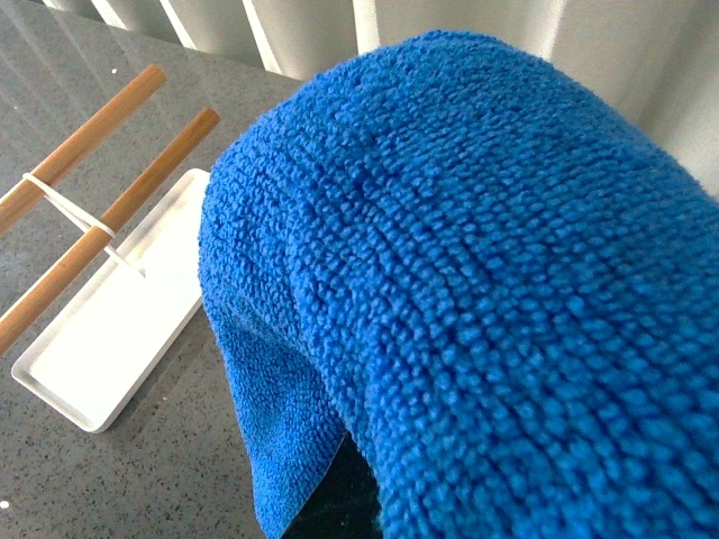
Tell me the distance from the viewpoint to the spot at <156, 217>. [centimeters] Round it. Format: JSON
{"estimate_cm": 43}

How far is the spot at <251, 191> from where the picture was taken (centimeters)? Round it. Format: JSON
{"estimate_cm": 8}

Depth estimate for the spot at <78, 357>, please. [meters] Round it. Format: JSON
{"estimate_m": 0.37}

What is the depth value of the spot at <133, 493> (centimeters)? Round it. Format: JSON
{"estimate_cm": 31}

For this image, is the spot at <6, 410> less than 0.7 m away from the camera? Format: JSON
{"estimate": true}

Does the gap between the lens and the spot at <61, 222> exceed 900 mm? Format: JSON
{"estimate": false}

